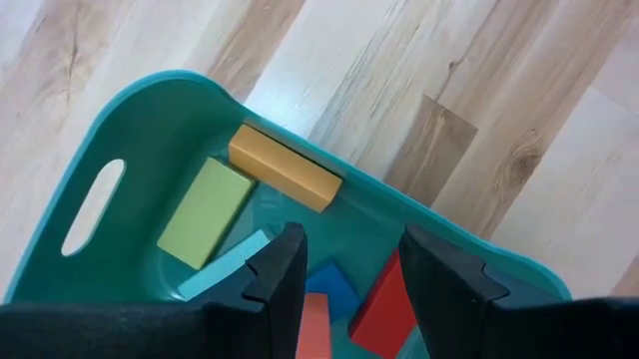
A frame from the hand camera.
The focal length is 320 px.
Depth-wise, along the approach, the teal tray at column 131, row 130 lies in front of the fingers by 3.5 centimeters.
I need to move sideways to line up with the teal tray at column 131, row 130, and the move is 8.9 centimeters to the left.
Per the wrist feed, pointing the jaws at the teal tray at column 131, row 130 needs a move up.
